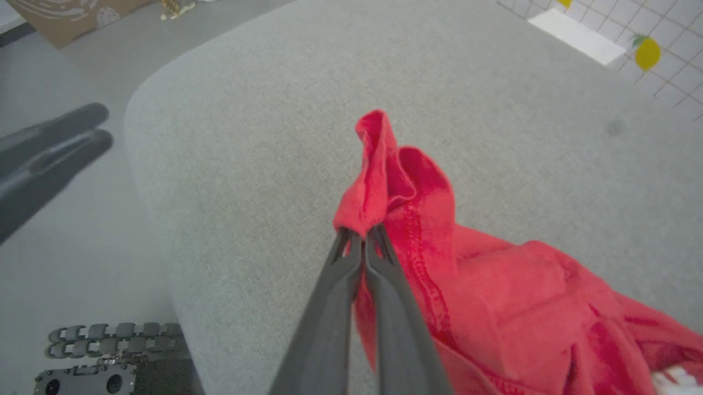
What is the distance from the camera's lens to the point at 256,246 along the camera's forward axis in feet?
0.710

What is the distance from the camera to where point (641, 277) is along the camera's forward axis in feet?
0.559

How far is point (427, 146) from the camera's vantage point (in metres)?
0.230

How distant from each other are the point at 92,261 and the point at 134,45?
0.907 m

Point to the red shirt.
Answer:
(495,307)

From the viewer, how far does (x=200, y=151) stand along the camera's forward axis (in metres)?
0.267

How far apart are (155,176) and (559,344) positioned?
349mm

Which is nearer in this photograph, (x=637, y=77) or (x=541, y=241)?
(x=541, y=241)

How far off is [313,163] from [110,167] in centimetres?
85.8

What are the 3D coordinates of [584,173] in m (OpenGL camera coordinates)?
(0.184, 0.018, -0.209)

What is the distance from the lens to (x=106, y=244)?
25.30 inches

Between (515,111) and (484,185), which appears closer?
(484,185)

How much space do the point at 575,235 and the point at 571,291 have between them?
0.052 m

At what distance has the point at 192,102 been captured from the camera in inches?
11.88

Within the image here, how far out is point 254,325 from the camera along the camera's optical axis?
0.638 feet

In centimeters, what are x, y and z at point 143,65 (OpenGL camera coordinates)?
(-77.7, 49.0, -97.6)

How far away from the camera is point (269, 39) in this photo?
0.336 meters

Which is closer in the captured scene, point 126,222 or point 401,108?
point 401,108
